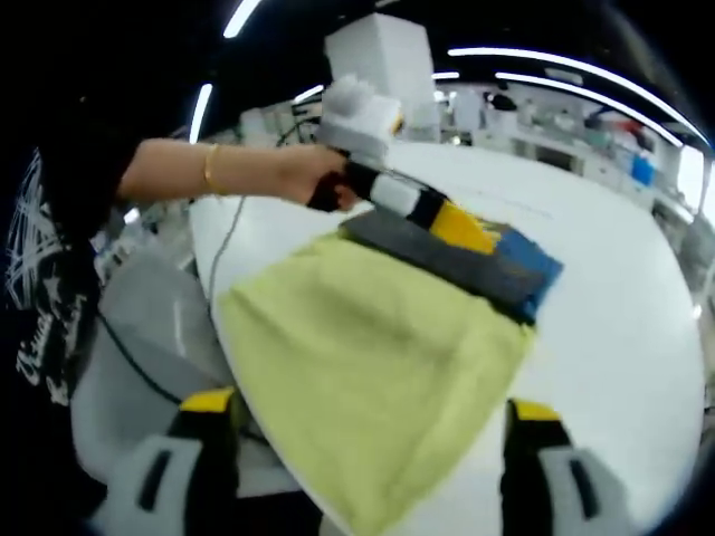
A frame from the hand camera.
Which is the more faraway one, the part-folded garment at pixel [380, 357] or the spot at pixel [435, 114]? the spot at pixel [435, 114]
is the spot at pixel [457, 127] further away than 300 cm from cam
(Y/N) N
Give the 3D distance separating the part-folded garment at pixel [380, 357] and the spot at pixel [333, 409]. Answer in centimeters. 6.5 cm
